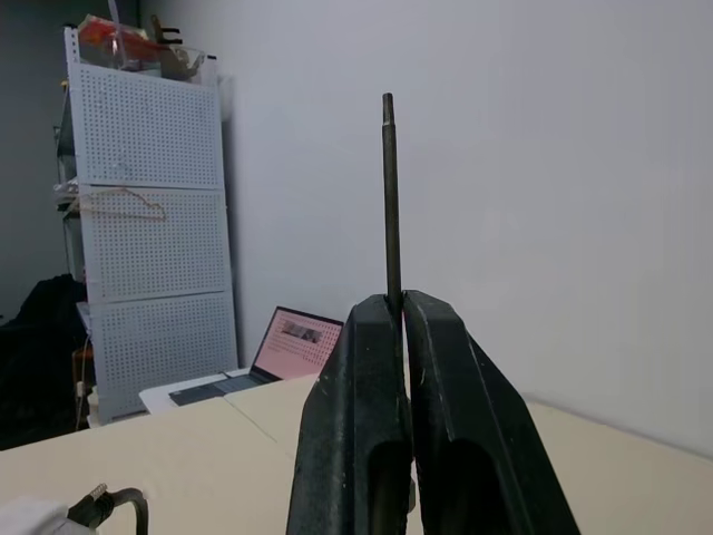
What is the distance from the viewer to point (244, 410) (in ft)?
2.282

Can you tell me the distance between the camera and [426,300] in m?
0.089

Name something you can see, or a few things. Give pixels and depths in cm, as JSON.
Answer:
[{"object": "laptop", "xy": [284, 344], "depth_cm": 120.6}]

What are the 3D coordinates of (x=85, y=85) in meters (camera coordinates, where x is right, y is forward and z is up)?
(-0.758, 1.257, 0.526)

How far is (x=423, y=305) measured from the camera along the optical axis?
0.085 meters

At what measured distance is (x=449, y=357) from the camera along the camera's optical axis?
0.231ft

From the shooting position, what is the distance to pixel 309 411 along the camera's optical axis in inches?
2.68

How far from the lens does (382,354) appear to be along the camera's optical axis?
0.236ft

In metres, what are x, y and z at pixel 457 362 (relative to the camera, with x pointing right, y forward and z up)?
(0.017, 0.070, -0.015)

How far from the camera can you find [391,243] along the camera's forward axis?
0.348 feet

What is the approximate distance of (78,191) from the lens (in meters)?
1.291
